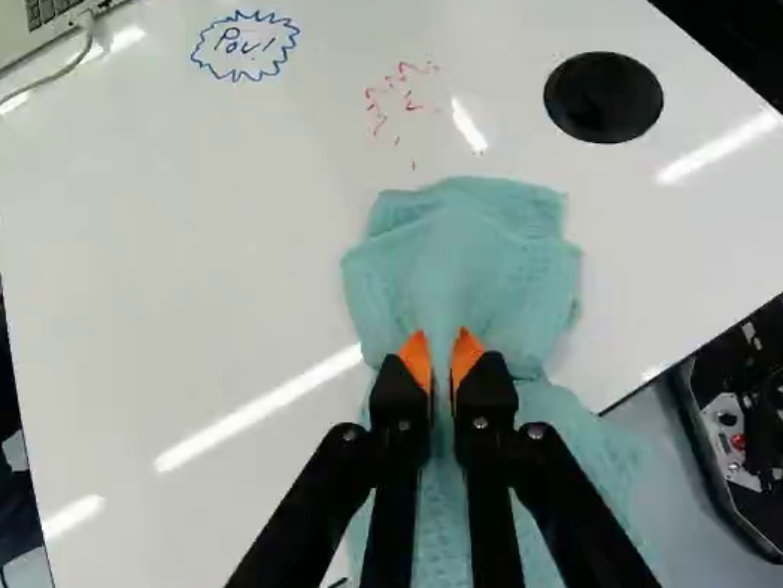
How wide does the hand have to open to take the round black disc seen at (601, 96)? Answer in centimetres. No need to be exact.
9 cm
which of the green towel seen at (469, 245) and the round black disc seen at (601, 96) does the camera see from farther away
the round black disc
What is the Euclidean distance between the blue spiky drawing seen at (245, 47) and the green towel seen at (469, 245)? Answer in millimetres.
313 mm
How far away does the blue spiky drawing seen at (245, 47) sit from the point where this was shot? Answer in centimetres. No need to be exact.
34 cm
